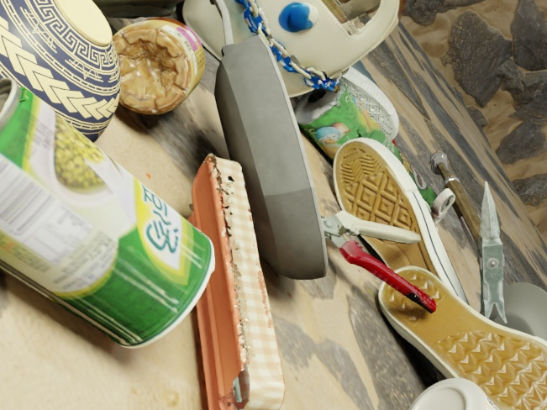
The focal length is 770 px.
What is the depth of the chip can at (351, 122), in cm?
93.0
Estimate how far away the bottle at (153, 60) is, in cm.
56.8
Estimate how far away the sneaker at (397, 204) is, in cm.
85.2
